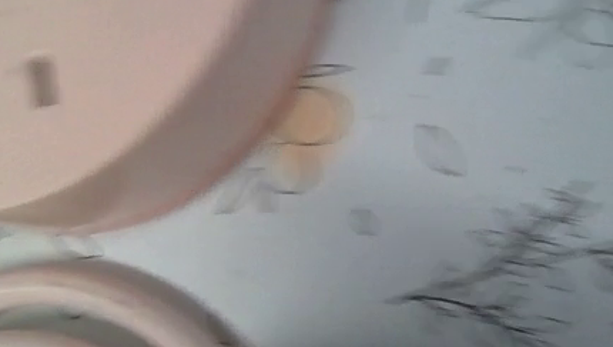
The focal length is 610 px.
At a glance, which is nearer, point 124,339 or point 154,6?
point 154,6

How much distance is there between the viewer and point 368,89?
10.9cm

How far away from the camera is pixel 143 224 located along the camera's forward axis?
0.12 metres

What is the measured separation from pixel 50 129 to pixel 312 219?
44mm

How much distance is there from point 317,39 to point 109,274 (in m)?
0.06

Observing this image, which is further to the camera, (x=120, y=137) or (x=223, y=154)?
(x=223, y=154)

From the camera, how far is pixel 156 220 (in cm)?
11.7

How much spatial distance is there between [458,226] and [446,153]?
13 mm

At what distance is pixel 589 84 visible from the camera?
3.87 inches

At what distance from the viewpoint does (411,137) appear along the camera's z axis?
0.346ft

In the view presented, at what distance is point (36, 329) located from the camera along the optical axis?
0.392 feet

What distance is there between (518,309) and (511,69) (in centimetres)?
4.0

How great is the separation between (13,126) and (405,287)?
0.214ft

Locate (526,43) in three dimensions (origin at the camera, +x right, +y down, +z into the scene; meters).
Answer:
(0.037, -0.022, 0.102)

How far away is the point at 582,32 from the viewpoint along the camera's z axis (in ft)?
0.33

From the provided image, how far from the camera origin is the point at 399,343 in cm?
10.0

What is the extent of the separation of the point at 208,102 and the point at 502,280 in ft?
0.18

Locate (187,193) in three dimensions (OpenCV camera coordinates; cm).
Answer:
(-2.1, 0.4, 11.2)

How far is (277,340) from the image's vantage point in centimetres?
10.6

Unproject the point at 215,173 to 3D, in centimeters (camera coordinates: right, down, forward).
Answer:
(-1.6, 0.0, 11.2)

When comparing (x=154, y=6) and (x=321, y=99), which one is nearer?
(x=154, y=6)
